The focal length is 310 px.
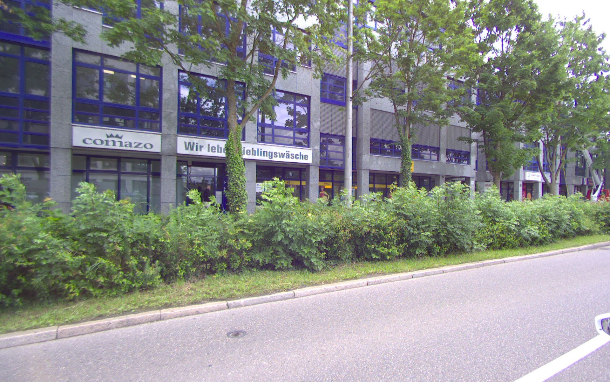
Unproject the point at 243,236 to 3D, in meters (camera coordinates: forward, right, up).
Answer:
(5.57, -1.14, -0.74)

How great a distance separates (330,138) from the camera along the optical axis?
61.9 ft

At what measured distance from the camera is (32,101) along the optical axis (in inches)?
466

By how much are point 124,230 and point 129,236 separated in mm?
107

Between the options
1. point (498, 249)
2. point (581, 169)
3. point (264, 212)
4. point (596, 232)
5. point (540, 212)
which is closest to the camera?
point (264, 212)

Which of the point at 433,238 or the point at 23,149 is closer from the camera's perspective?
the point at 433,238

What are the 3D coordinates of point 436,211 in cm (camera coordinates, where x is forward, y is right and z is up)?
(849, 350, -48)

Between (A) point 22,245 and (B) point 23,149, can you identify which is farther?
(B) point 23,149

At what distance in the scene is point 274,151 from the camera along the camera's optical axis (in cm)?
1605

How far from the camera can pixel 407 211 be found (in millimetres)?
7248

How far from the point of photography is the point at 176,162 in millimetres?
16686

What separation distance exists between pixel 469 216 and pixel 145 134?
40.8 feet

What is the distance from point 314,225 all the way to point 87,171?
1333 cm

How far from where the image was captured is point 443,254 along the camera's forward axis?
784 cm

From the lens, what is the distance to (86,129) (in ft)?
39.4

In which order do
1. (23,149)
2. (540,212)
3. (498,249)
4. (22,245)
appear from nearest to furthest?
(22,245) → (498,249) → (540,212) → (23,149)

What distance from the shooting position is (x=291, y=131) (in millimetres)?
16841

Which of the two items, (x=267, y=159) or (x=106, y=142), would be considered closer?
(x=106, y=142)

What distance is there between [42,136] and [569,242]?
63.3 feet

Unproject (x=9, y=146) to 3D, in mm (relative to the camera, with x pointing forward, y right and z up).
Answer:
(12841, -12240, 1852)

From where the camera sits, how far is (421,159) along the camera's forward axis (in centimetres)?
2201

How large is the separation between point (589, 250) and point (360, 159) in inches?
460

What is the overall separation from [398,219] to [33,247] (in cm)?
660
